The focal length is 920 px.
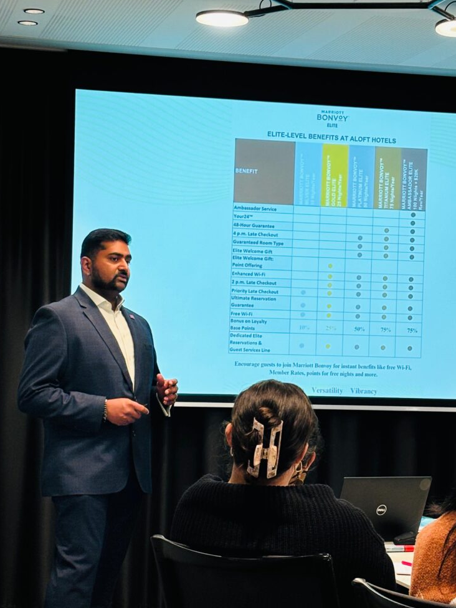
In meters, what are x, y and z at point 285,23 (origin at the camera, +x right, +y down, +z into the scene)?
(0.24, -1.18, 3.88)

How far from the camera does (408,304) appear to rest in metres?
4.61

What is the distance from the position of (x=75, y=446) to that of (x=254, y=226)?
150 centimetres

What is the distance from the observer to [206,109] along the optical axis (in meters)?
4.48

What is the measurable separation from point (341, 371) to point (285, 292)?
0.48 meters

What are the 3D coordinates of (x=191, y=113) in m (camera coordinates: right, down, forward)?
(-0.18, -0.92, 4.46)

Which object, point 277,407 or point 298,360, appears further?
point 298,360

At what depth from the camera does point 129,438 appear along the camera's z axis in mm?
3706

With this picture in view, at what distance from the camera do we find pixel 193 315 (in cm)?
446

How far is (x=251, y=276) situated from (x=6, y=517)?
1.64 m

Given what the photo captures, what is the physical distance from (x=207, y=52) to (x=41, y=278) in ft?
4.41

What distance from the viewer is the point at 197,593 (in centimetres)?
200

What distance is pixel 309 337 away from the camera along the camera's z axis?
454 cm

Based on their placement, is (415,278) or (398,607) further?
(415,278)

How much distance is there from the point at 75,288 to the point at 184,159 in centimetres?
82

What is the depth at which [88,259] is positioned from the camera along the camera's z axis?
3.83 m

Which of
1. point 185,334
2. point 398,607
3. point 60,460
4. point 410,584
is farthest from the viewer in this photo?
point 185,334

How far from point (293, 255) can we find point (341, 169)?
1.61 ft

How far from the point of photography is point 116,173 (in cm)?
439

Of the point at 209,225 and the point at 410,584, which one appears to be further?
the point at 209,225

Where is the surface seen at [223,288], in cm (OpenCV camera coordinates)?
(-2, -8, 448)

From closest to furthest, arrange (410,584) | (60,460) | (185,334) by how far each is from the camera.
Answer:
(410,584) < (60,460) < (185,334)

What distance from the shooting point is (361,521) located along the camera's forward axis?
2.03m
